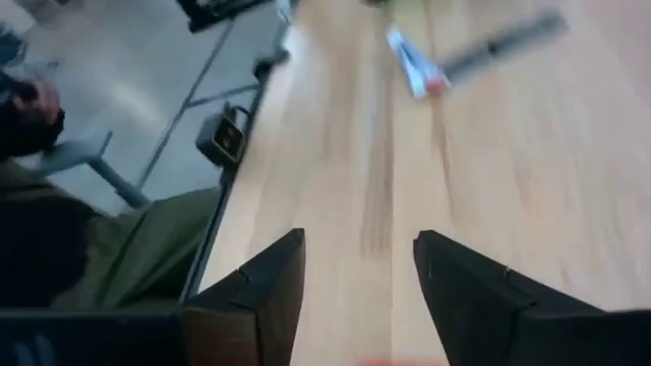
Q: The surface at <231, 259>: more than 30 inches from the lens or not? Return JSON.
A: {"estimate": false}
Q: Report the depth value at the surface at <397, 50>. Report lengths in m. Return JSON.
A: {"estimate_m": 0.383}
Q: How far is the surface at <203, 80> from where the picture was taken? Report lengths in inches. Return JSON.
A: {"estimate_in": 85.7}
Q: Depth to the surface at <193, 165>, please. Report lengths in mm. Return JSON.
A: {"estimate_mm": 1708}
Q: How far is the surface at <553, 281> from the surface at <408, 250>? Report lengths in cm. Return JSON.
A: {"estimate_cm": 9.1}
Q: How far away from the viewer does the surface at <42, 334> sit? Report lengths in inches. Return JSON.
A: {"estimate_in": 1.4}
